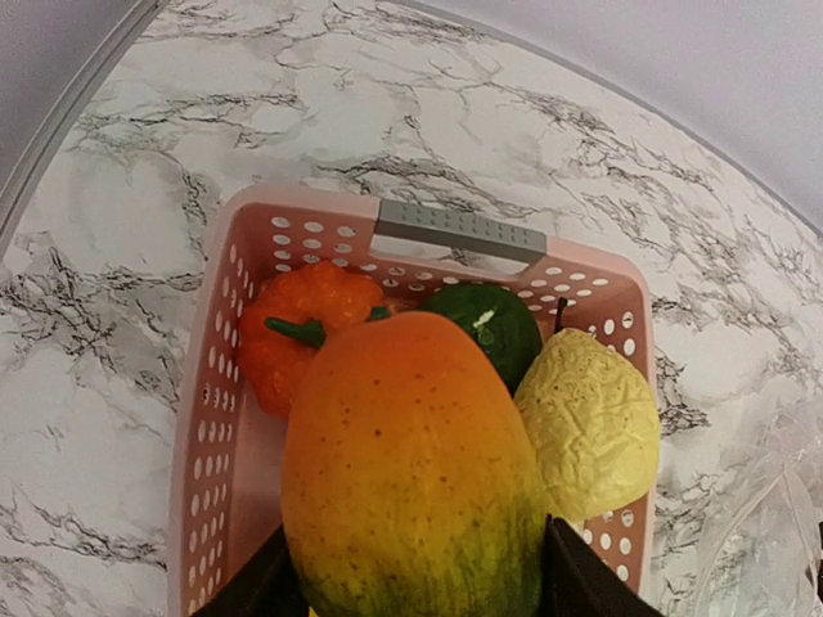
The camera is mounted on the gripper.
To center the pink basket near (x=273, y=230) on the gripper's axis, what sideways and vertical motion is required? You'd move 6.8 centimetres left and 4.7 centimetres up.
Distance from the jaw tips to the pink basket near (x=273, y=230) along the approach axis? The pink basket near (x=273, y=230): 12.2 centimetres.
